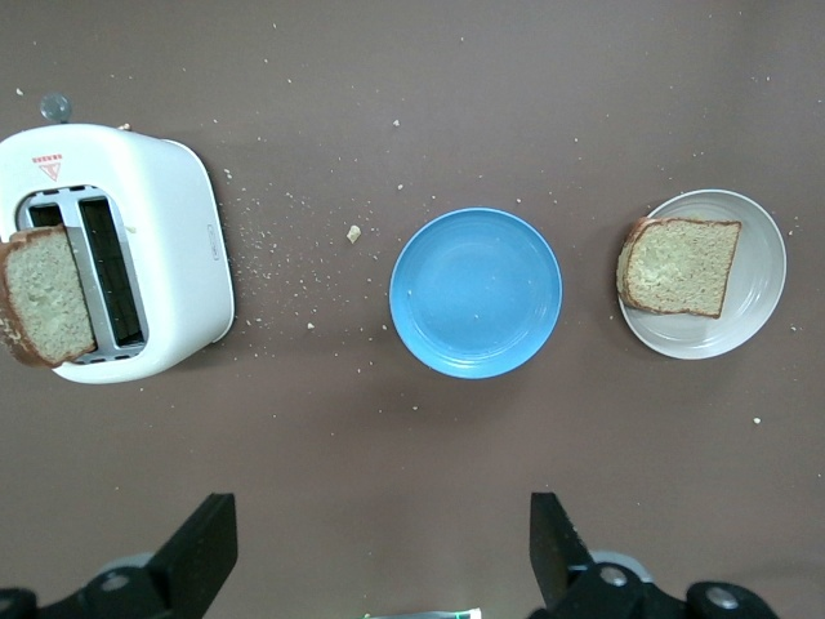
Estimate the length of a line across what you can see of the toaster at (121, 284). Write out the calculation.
Real size ≈ 21.5 cm
Opposite edges: (88, 124), (140, 376)
Size in pixels = √((140 − 88)² + (376 − 124)²) = 257 px
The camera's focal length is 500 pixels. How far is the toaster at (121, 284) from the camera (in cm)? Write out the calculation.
Distance = focal length × real size / size in pixels = 500 × 21.5 / 257 = 41.8 cm
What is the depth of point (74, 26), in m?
0.527
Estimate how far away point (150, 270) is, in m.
0.422
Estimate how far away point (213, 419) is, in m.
0.623
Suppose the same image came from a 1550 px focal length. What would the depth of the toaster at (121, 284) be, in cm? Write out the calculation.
Distance = focal length × real size / size in pixels = 1550 × 21.5 / 257 = 129.7 cm
